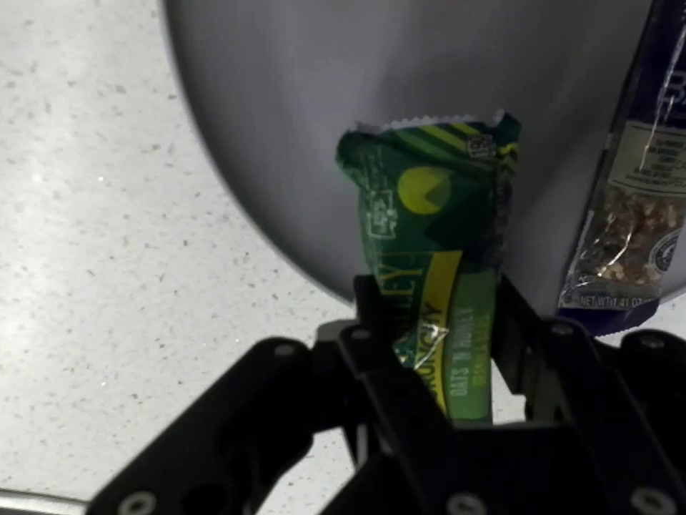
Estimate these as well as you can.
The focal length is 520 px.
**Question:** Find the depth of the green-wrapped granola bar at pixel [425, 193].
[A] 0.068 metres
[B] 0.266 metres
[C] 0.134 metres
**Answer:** C

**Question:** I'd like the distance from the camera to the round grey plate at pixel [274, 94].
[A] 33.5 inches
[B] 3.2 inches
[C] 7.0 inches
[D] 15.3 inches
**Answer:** C

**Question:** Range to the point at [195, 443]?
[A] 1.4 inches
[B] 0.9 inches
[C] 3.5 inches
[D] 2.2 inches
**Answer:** C

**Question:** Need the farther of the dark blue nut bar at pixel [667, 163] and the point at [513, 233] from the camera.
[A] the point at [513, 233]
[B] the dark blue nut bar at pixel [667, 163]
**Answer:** A

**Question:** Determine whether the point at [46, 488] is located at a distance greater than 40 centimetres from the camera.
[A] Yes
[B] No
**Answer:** B

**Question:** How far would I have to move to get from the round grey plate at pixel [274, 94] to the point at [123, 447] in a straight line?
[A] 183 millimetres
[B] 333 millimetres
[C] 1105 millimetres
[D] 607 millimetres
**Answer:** A

